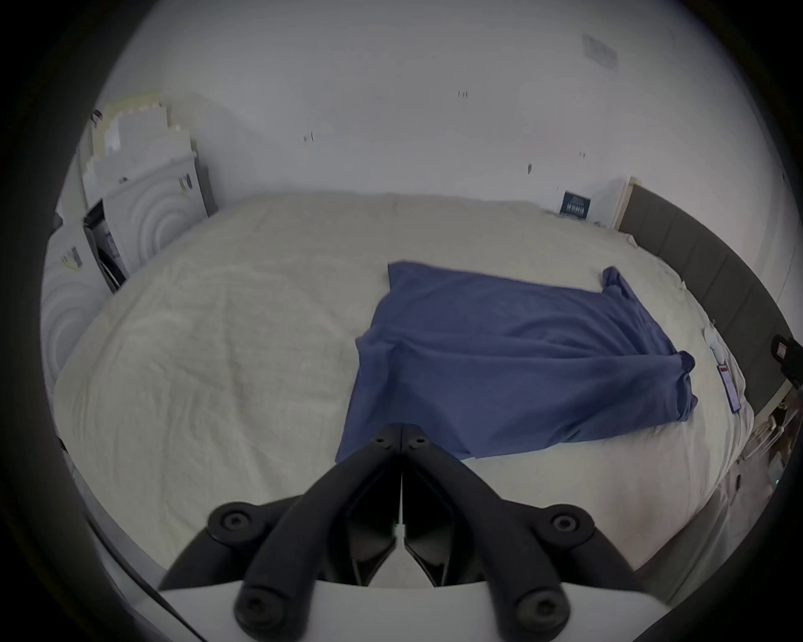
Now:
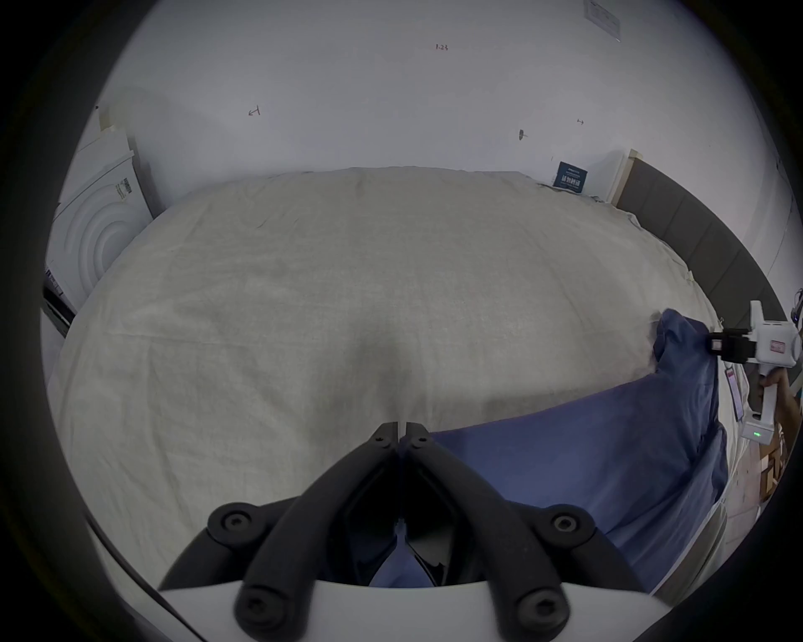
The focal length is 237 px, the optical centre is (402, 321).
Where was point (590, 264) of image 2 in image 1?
[572, 267]
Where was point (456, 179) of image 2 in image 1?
[471, 205]
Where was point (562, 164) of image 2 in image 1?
[567, 194]
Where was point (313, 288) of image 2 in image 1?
[363, 264]
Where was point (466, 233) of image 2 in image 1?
[471, 241]
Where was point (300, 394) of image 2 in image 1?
[352, 315]
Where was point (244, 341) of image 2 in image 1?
[313, 288]
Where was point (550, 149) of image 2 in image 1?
[555, 180]
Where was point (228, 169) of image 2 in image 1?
[281, 183]
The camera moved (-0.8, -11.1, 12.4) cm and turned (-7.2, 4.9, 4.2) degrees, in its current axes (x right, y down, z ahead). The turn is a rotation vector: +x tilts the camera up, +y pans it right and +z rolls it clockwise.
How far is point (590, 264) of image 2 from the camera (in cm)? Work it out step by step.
In image 1: (572, 267)
Lens distortion: too large to triangulate
Depth ≈ 36.6 cm
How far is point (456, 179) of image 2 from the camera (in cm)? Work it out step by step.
In image 1: (471, 205)
Lens distortion: too large to triangulate
Depth ≈ 60.5 cm
